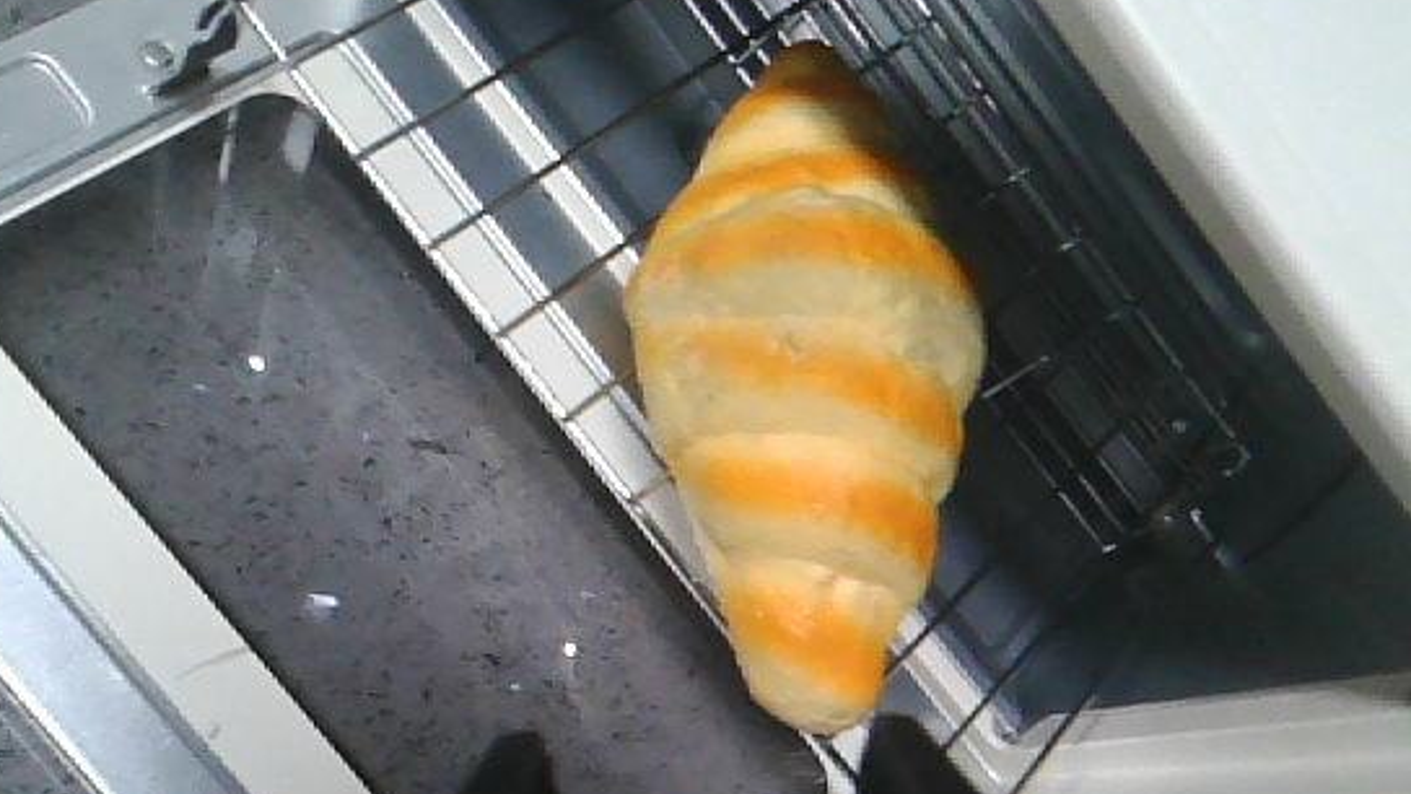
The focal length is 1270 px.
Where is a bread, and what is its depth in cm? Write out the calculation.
Pixel: (802, 312)
Opposite edges: (723, 119), (907, 613)
Apparent size = sqrt((907 - 723)^2 + (613 - 119)^2) = 527 px
True size: about 11.4 cm
Distance from the camera = focal length * true size / apparent size = 1270 * 11.4 / 527 = 27.5 cm
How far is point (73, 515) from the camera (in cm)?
25.8
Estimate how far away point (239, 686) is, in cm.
26.4
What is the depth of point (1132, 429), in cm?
39.5
